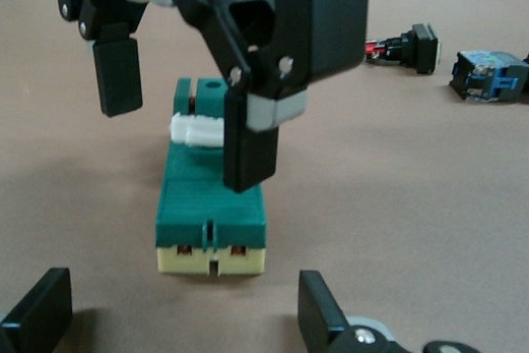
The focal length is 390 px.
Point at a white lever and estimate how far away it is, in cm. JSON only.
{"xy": [196, 129], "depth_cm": 17.1}
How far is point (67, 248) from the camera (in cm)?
17.7
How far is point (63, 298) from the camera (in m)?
0.145
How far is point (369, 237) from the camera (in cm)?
18.2
